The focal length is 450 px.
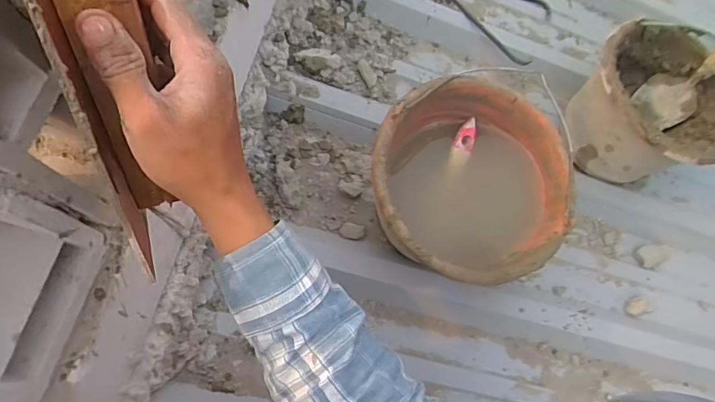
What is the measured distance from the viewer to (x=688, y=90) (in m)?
0.673

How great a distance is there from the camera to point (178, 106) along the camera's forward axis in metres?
0.253

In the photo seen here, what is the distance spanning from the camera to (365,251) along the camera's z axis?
611 millimetres

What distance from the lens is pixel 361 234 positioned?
0.613 metres

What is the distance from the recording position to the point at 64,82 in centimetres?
22.2

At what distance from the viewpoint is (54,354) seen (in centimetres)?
36.3

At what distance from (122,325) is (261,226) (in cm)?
23.0

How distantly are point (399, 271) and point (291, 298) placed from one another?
0.333 meters

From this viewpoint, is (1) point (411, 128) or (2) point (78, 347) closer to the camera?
(2) point (78, 347)

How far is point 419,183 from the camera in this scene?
0.606 metres

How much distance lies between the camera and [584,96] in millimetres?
666

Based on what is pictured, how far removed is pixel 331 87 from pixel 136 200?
1.220ft

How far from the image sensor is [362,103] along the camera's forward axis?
650mm

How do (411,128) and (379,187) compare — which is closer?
(379,187)

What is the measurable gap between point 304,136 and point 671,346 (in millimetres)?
643

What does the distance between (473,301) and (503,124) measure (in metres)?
0.246

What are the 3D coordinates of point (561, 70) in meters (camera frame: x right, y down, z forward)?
(0.342, -0.218, 0.741)

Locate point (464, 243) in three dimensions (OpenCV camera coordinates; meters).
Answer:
(0.141, 0.056, 0.583)

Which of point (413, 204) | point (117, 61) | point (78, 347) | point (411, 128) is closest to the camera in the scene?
point (117, 61)

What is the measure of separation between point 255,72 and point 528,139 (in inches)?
14.35

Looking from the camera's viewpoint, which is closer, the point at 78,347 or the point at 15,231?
the point at 15,231

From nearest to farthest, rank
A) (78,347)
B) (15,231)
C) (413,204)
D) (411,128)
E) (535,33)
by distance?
(15,231)
(78,347)
(411,128)
(413,204)
(535,33)

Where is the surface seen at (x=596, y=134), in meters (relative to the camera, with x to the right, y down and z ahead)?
(0.352, -0.099, 0.649)
